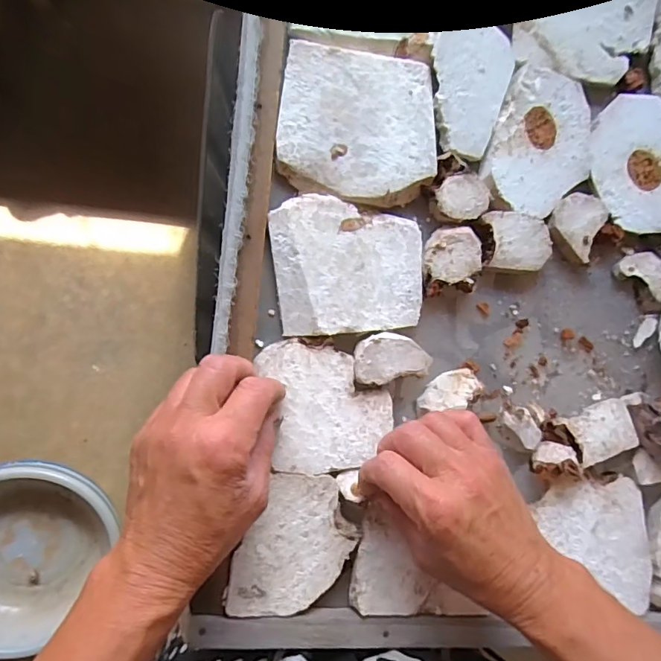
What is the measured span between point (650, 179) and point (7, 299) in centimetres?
101.0

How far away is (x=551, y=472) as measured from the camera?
373 millimetres

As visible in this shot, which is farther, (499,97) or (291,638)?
(499,97)

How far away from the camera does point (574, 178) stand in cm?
39.2

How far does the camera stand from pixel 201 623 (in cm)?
32.3

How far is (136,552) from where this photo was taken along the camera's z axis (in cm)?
25.8

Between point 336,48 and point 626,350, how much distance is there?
1.037ft

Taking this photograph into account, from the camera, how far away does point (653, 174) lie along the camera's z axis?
0.401 meters

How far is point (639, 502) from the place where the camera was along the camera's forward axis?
1.270 ft

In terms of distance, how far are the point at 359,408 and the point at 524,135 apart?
0.778 feet

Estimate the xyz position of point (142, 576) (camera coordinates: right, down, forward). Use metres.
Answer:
(-0.093, 0.121, 0.252)

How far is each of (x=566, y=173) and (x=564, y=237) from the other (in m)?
0.050

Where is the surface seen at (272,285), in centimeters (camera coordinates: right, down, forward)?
(-4.0, -3.1, 34.9)

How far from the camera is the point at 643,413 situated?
38.3 cm

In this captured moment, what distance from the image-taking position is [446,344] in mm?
415

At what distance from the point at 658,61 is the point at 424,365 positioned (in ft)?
1.013

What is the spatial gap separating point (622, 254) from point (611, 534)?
21.6cm

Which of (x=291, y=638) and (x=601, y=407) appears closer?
(x=291, y=638)

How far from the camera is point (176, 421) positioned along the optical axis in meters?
0.272

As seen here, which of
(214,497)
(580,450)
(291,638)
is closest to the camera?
(214,497)

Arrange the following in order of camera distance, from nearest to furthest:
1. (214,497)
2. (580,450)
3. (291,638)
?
(214,497) < (291,638) < (580,450)

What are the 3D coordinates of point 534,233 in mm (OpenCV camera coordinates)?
(152, -72, 381)
